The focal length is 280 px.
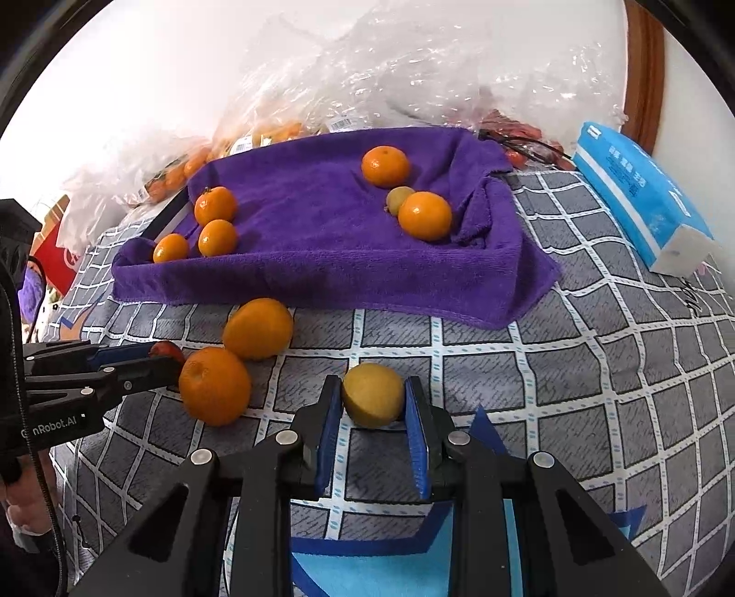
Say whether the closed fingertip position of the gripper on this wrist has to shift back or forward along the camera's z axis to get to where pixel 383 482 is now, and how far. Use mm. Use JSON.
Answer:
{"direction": "back", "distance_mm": 26}

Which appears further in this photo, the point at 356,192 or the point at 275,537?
the point at 356,192

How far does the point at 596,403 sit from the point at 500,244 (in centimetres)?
9.3

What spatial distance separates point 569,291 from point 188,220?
359 millimetres

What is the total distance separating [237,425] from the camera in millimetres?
127

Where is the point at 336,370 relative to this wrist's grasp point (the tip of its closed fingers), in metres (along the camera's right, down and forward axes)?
(-0.020, -0.008, 0.010)

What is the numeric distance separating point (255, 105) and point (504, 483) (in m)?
0.468

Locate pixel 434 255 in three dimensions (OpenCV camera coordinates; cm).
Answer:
(2.9, -2.7, 12.8)

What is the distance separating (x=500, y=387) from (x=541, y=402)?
2.2 centimetres

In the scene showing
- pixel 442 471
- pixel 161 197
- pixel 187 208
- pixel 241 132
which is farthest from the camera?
pixel 161 197

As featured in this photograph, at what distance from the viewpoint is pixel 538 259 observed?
15.1 cm

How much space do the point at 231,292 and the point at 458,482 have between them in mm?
163

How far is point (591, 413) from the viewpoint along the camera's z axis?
96mm

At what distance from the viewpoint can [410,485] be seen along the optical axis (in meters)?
0.102

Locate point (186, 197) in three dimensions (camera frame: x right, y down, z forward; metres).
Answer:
(-0.226, -0.140, 0.268)

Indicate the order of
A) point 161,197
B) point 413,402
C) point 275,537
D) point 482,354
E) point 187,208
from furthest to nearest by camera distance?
point 161,197, point 187,208, point 482,354, point 413,402, point 275,537

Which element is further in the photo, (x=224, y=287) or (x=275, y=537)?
(x=224, y=287)

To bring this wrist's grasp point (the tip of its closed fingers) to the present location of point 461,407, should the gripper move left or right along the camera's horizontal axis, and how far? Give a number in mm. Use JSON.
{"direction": "right", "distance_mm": 38}

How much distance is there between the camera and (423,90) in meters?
0.227

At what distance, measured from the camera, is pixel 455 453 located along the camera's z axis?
0.072 metres

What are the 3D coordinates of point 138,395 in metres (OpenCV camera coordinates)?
(-0.163, 0.057, 0.140)

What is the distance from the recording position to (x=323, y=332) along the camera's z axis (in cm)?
15.5

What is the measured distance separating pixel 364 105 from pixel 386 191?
137 mm

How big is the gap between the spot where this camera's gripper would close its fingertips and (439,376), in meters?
0.031

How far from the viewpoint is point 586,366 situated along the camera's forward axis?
0.108 m

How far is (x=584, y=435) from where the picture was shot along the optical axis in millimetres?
92

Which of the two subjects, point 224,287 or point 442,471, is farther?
point 224,287
